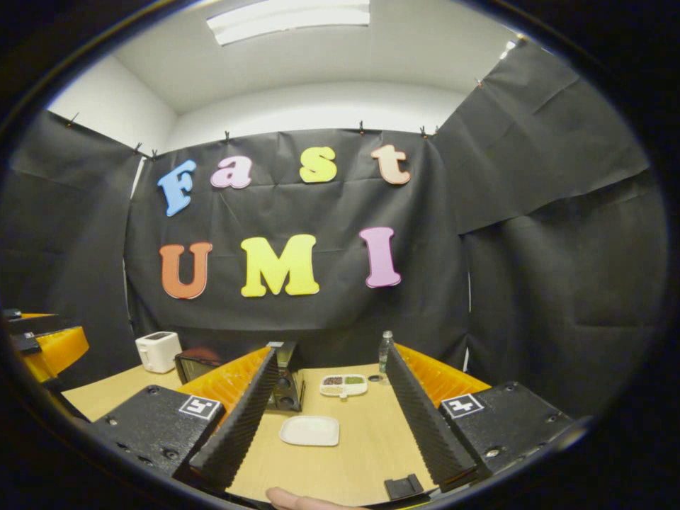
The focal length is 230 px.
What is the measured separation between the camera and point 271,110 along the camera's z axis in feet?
4.257

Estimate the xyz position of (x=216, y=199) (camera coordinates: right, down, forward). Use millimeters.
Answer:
(-639, -334, 1031)

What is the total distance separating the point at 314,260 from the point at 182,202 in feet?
2.624

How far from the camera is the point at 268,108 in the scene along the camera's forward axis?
1303 mm

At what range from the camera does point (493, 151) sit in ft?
2.344

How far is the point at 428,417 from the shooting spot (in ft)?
0.206

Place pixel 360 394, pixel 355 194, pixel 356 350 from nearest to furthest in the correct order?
pixel 360 394
pixel 356 350
pixel 355 194

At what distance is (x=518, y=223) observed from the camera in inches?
25.65

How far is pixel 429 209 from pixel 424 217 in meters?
0.066

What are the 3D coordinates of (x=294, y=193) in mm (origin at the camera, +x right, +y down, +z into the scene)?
(-228, -353, 1100)

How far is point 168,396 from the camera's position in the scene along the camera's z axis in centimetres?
5.5

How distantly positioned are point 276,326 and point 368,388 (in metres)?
0.501

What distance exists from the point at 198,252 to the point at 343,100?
5.316 ft

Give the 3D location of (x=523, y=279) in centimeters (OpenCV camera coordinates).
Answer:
(67.3, 9.5, 63.1)

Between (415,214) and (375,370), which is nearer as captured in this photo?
(375,370)

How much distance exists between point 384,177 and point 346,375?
3.517 feet

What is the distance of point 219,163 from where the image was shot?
106.3 centimetres

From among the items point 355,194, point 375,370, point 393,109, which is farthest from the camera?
point 393,109

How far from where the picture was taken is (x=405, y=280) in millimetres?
1026

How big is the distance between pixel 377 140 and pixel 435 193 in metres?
0.505

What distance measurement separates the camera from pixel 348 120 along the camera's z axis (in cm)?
133.4

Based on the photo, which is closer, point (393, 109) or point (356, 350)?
point (356, 350)
